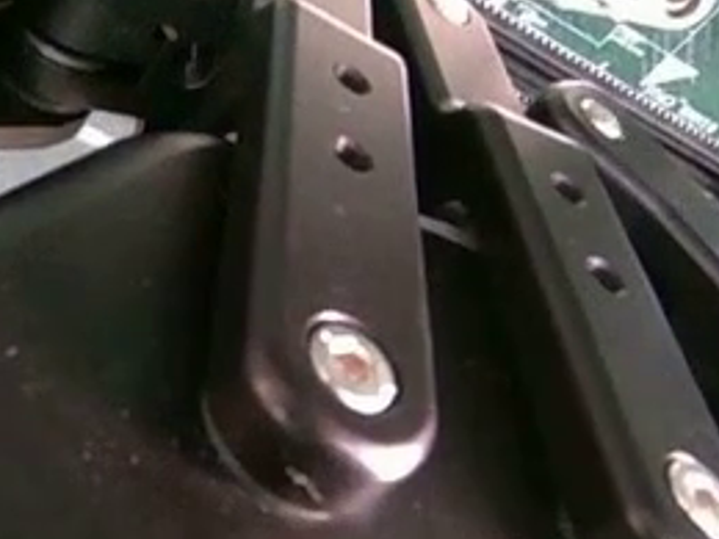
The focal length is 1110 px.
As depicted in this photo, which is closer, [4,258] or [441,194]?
[4,258]

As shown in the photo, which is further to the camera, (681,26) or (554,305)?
(681,26)

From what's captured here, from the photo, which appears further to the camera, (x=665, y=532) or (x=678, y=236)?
(x=678, y=236)

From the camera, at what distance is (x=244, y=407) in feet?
0.205

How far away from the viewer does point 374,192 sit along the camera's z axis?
0.082 meters

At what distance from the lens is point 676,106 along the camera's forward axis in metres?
0.189

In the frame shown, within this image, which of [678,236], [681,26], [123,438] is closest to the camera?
[123,438]

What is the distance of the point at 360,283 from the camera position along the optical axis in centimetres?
7.3

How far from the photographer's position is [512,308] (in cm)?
8.6

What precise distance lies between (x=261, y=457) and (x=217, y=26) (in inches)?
2.16

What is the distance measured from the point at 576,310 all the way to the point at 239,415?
30mm

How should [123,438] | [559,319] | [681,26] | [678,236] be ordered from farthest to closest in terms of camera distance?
[681,26] → [678,236] → [559,319] → [123,438]

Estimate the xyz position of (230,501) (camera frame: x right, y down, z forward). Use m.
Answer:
(-0.007, 0.013, 0.061)

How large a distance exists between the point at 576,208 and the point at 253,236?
0.033 meters

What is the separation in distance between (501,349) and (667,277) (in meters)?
0.028

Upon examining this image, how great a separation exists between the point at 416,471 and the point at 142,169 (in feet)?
0.096

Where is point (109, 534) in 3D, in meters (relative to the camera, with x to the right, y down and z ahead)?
(-0.013, 0.014, 0.056)

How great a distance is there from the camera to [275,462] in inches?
2.45

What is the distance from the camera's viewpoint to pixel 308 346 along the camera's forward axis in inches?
2.59

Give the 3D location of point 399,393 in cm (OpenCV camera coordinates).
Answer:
(0.2, 0.7, 6.8)

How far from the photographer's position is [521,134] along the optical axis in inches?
3.91

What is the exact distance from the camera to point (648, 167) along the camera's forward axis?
115mm
